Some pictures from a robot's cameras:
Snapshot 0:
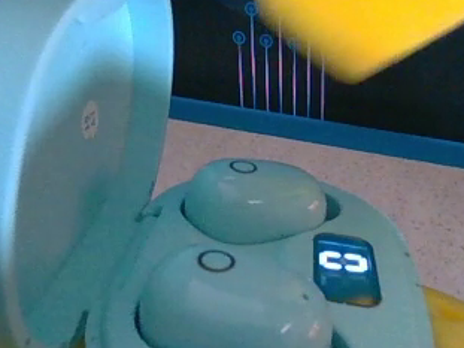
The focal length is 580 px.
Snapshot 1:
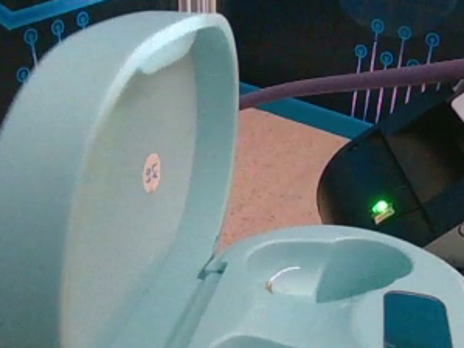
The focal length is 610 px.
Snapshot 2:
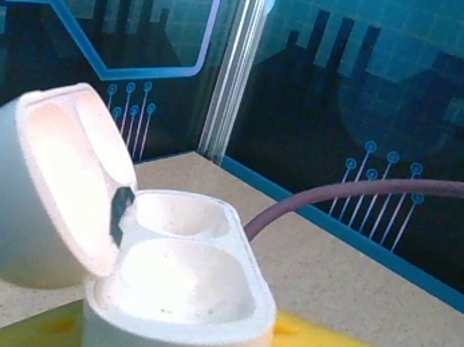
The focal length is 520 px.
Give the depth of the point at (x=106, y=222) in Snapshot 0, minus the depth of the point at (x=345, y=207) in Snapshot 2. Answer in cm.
-79.3
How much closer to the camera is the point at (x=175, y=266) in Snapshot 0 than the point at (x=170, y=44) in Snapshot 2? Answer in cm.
74.5
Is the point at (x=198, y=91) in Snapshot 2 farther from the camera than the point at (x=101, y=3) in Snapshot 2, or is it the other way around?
point at (x=198, y=91) in Snapshot 2
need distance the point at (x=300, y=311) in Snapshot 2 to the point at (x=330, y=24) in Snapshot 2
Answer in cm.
45.2
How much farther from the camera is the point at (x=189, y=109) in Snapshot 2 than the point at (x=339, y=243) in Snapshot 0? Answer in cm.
84.6
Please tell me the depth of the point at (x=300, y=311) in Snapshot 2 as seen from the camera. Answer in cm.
62.6
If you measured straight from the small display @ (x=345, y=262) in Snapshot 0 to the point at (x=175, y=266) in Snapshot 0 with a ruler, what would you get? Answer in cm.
2.2
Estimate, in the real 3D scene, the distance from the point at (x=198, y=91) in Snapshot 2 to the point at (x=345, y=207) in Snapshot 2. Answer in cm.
31.3
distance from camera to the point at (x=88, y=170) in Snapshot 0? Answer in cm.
8.1
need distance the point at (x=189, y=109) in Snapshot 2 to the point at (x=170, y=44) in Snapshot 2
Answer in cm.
14.6
